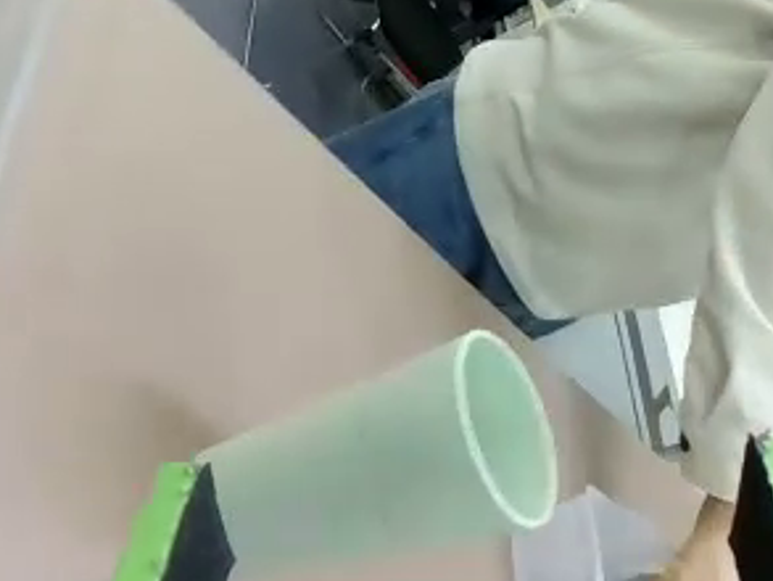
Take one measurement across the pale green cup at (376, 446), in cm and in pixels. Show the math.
Physical span ~ 7.5 cm
Edge pixels: (356, 387), (412, 549)
Apparent span = sqrt((412 - 356)**2 + (549 - 387)**2) = 171 px
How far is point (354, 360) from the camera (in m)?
0.627
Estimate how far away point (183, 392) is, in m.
0.469
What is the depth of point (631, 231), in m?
0.876
